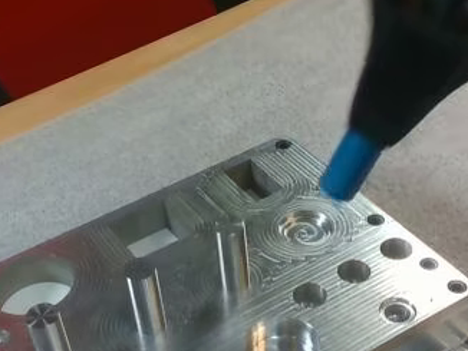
the blue cylinder at (351, 164) - width (inches): 0.6
nearer the camera, the metal fixture at (165, 310) or the blue cylinder at (351, 164): blue cylinder
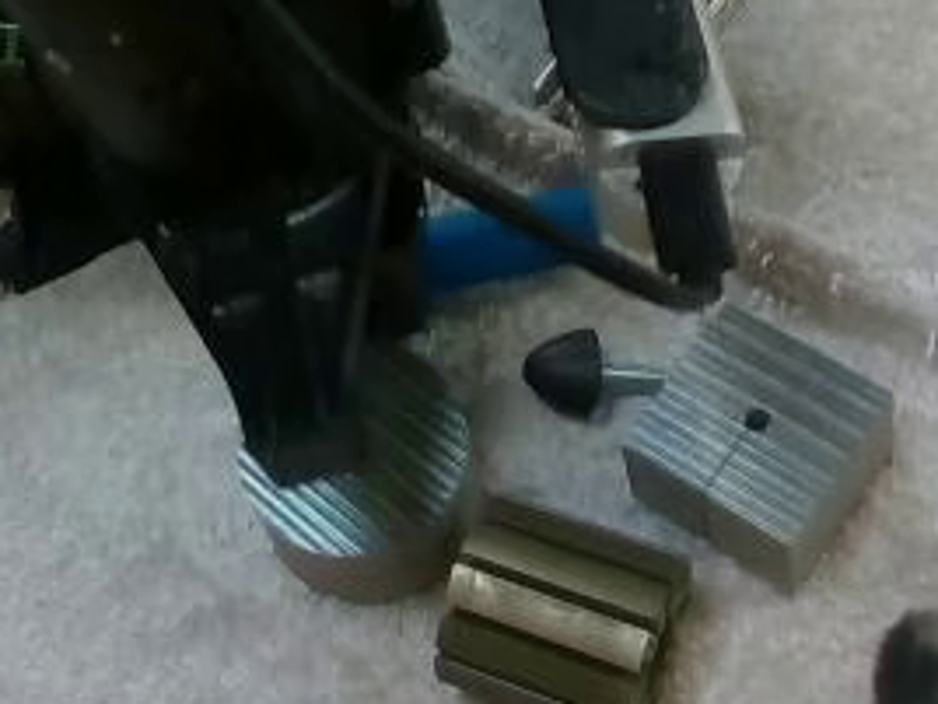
the grey block at (761, 439) - width (inches): 1.8
